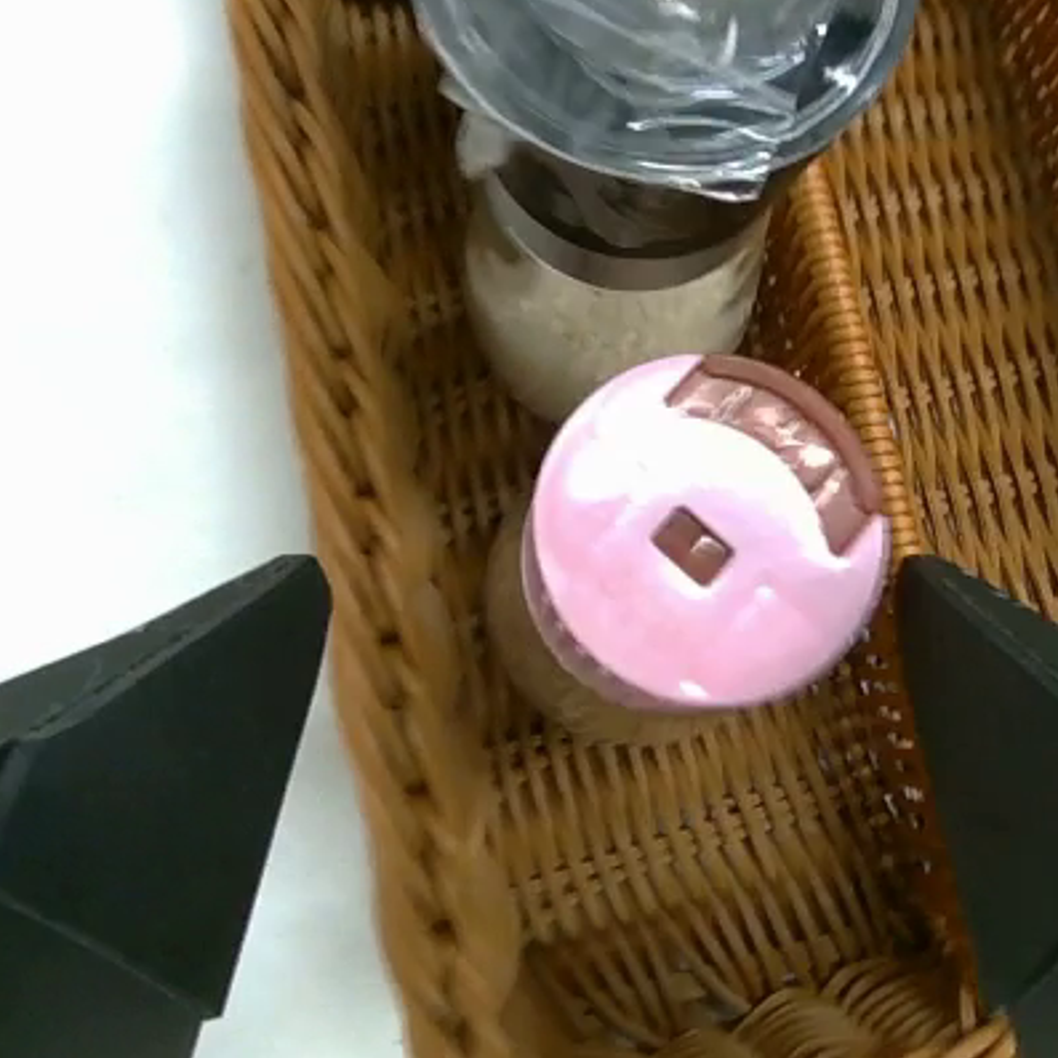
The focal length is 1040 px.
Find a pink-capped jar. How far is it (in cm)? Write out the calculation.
Pixel: (691, 568)
Opposite edges: (541, 472), (849, 648)
Size in pixels = sqrt((849 - 541)**2 + (648 - 472)**2) = 355 px
Actual size ~ 4.6 cm
Depth = focal length * actual size / size in pixels = 1040 * 4.6 / 355 = 13.5 cm
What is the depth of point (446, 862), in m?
0.177
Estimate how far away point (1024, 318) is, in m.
0.264
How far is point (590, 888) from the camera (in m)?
0.224
